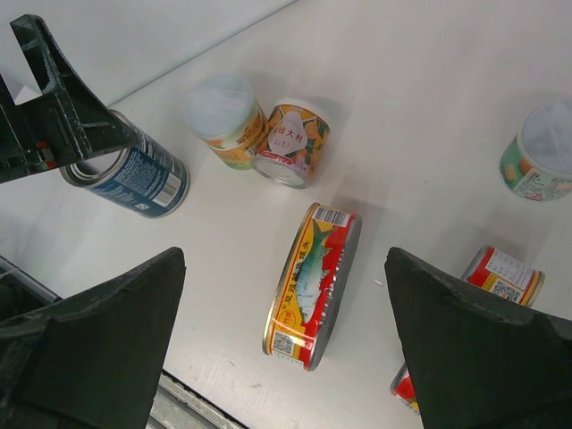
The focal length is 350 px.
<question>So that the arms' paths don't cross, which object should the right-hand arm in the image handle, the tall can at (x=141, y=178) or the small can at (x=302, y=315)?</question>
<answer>the small can</answer>
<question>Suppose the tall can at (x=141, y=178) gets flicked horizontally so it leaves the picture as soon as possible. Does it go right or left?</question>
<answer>left</answer>
